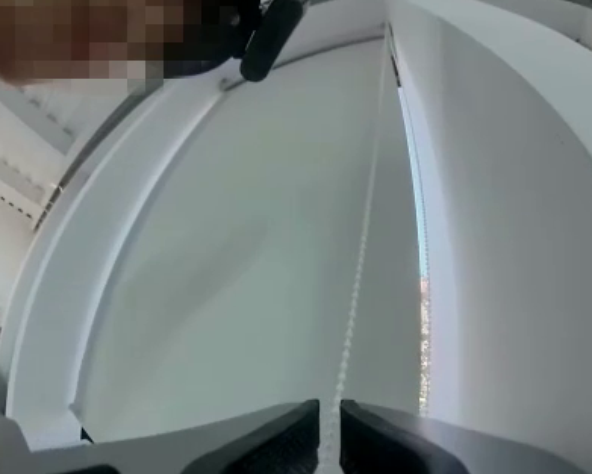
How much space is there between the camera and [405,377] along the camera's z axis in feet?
0.538

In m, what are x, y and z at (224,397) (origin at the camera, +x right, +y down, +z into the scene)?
(-0.089, 0.180, 0.221)

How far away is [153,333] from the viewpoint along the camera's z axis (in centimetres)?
33.1

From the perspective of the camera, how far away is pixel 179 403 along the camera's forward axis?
0.792 ft

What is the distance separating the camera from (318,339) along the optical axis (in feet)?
0.714

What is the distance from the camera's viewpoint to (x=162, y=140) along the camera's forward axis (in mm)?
730

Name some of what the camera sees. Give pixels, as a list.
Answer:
- chain (348, 332)

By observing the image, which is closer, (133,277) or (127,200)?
(133,277)

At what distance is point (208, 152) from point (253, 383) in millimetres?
587

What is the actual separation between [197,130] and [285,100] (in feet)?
1.154

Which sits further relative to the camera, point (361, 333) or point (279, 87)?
point (279, 87)

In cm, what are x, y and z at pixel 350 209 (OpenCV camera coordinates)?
(7.1, -3.7, 30.0)

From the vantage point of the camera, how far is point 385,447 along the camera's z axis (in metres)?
0.051

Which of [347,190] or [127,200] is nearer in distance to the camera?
[347,190]

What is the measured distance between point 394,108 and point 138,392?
0.671 meters

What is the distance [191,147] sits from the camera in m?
0.705

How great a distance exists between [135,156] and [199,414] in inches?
28.51

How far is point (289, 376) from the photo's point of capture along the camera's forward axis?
207 millimetres
